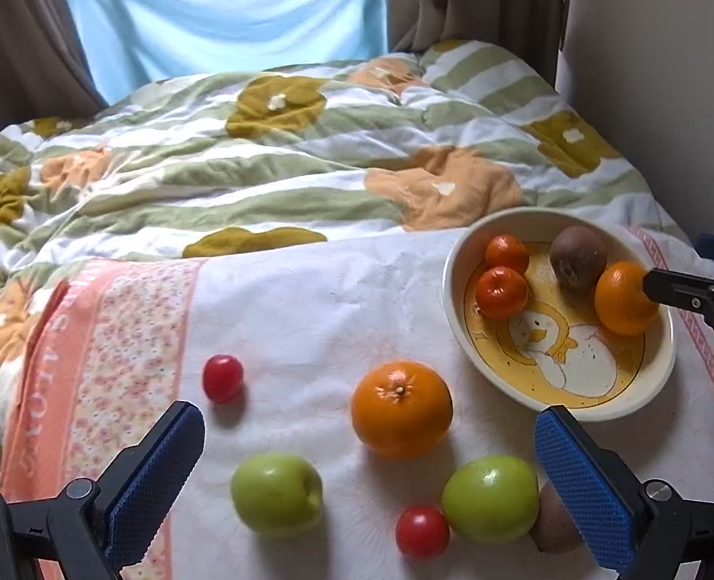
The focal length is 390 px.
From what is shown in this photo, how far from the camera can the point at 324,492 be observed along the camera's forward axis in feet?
0.732

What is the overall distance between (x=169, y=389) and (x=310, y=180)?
0.497 meters

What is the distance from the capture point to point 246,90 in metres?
0.893

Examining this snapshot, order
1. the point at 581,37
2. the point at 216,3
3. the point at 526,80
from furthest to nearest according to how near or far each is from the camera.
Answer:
the point at 216,3
the point at 581,37
the point at 526,80

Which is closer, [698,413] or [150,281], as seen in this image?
[698,413]

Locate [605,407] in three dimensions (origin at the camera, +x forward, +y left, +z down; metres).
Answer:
(0.218, -0.167, 0.080)

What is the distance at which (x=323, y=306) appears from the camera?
0.313m

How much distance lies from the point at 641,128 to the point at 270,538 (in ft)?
3.905

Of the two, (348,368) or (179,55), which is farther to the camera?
(179,55)

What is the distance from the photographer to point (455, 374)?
268 mm

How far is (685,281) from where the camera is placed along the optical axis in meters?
0.148

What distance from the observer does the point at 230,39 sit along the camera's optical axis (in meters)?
1.156

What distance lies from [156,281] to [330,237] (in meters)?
0.315

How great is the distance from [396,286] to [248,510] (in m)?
0.206

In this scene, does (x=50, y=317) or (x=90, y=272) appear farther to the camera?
(x=90, y=272)

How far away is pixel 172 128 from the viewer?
874 millimetres

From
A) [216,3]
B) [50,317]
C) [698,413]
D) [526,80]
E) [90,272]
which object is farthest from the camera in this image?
[216,3]

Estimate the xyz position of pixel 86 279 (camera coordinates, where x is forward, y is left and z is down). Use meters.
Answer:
(0.362, 0.302, -0.012)

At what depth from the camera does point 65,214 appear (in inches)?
28.85

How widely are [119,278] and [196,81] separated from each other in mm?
871

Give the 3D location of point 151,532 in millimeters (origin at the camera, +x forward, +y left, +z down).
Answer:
(70, 49, 57)

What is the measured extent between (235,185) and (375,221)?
302 millimetres

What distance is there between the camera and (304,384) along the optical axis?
10.71 inches
